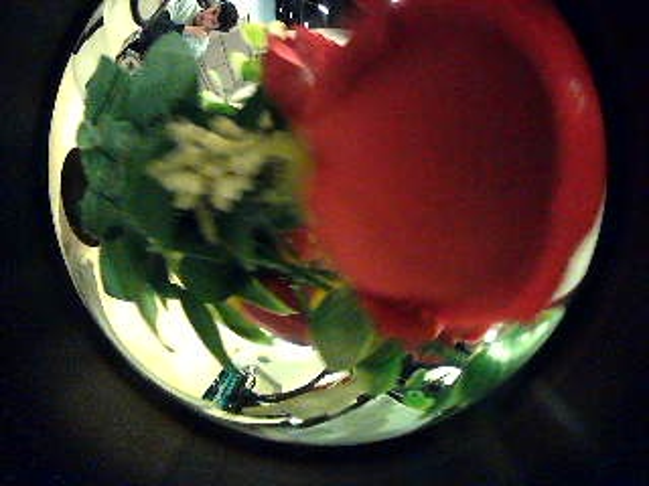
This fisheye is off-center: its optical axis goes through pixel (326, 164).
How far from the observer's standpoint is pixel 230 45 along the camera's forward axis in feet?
4.353

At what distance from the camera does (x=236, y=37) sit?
1.291m
